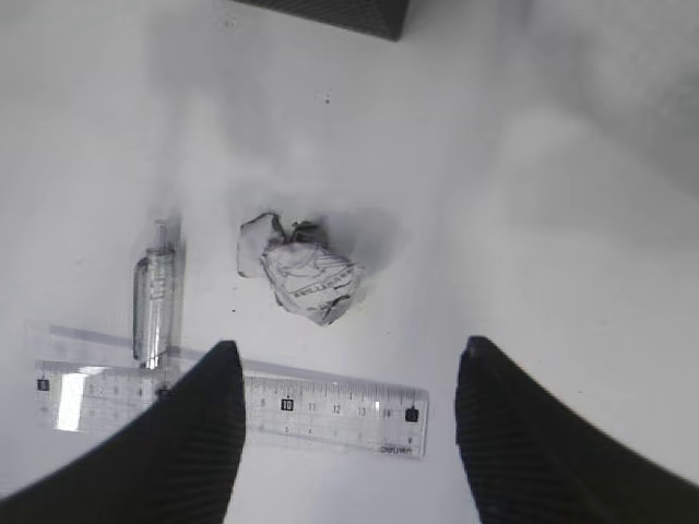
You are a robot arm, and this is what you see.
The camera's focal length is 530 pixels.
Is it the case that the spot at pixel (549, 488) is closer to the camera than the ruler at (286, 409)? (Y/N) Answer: Y
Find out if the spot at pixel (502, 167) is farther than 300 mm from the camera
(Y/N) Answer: N
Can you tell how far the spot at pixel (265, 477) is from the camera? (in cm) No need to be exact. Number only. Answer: 23
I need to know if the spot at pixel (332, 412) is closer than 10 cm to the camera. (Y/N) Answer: N
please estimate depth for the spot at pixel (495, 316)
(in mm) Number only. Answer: 204
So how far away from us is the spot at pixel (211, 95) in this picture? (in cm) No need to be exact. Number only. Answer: 21
